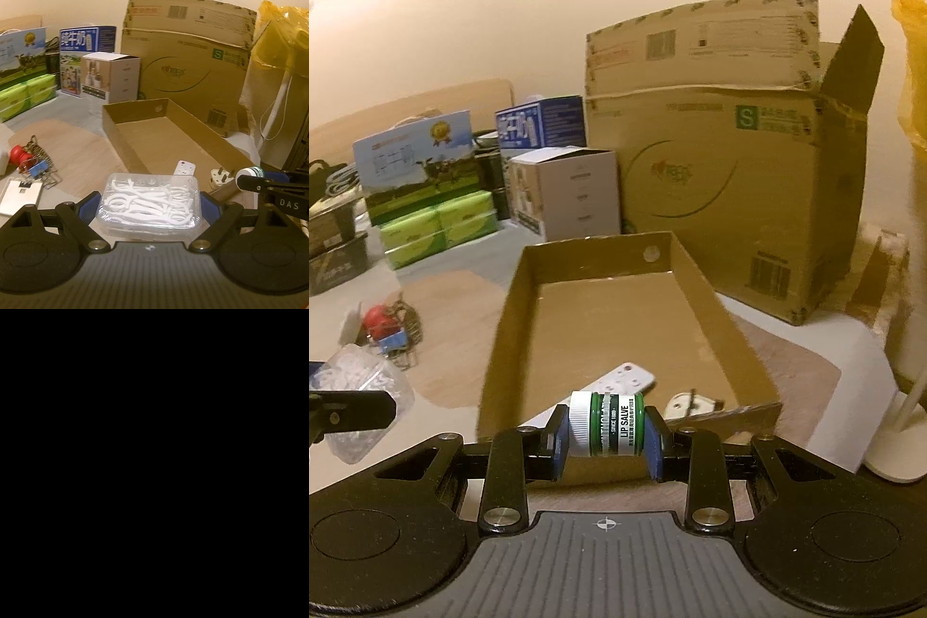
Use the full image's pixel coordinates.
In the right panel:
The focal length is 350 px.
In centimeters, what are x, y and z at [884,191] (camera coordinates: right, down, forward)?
(67.4, -30.7, 67.8)

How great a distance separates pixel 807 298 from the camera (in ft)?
1.259

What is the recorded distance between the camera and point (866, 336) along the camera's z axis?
0.367 meters

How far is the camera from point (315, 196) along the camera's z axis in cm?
110.4

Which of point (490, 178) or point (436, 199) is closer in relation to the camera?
point (436, 199)

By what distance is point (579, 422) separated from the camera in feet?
0.399

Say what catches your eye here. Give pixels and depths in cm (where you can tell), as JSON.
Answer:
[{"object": "fan stand", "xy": [910, 428]}, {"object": "green lip salve jar", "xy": [607, 423], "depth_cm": 12.2}, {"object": "large cardboard box", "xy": [725, 167], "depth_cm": 38.4}, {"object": "white plug", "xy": [690, 404], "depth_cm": 28.0}, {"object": "white remote", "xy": [621, 380], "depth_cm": 32.4}]

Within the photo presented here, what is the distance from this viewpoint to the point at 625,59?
42.9cm

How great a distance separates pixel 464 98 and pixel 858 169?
1.872m

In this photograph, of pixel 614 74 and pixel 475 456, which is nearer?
pixel 475 456

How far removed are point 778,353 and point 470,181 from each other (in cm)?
71.4

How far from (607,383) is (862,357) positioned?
29.5 cm

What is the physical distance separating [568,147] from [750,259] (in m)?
0.339

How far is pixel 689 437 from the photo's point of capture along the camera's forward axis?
3.63 inches

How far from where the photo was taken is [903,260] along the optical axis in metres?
0.530

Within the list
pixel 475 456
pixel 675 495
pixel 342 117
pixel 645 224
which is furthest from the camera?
pixel 342 117

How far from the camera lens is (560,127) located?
569 mm

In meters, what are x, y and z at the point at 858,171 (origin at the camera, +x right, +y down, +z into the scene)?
(0.352, -0.206, 0.405)
